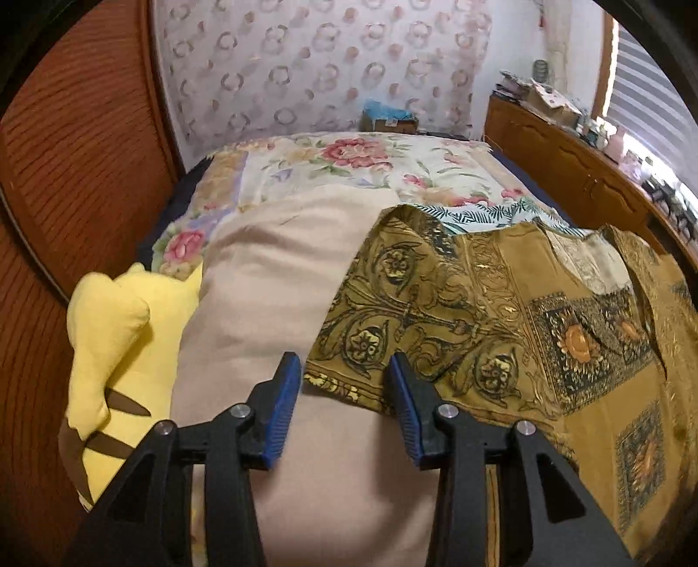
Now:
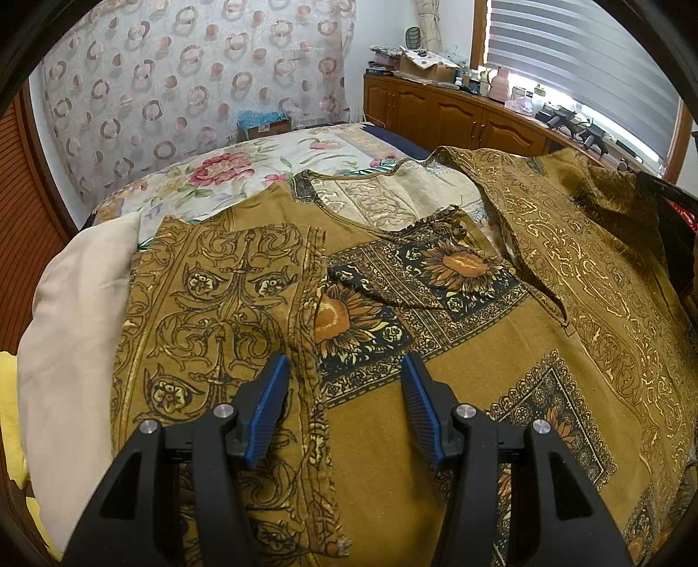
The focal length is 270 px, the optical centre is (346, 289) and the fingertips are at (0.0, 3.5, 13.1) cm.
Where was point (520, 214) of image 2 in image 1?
[651, 299]
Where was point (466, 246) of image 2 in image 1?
[628, 317]
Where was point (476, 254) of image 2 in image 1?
[633, 325]
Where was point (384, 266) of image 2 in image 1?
[598, 319]
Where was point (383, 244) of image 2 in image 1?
[594, 302]
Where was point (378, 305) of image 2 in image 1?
[598, 345]
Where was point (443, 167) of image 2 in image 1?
[607, 243]
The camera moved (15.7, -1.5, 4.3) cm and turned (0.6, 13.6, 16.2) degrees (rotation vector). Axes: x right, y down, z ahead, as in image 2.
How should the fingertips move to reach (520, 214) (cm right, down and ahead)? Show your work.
In image 1: (651, 299)
Lens distortion: too large to triangulate
Estimated depth ~ 20.9 cm
Right of the camera ~ 16.4 cm
Down from the camera ~ -7.1 cm
Offset = (right, down, depth) - fingertips = (16.4, -7.1, 20.9) - (0.0, 3.5, 13.1) = (16.4, -10.6, 7.8) cm
Between the fingers? no
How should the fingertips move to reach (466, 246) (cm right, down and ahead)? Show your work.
In image 1: (628, 317)
Lens distortion: too large to triangulate
Estimated depth ~ 17.3 cm
Right of the camera ~ 8.3 cm
Down from the camera ~ -3.0 cm
Offset = (right, down, depth) - fingertips = (8.3, -3.0, 17.3) - (0.0, 3.5, 13.1) = (8.3, -6.5, 4.2) cm
Between the fingers? no
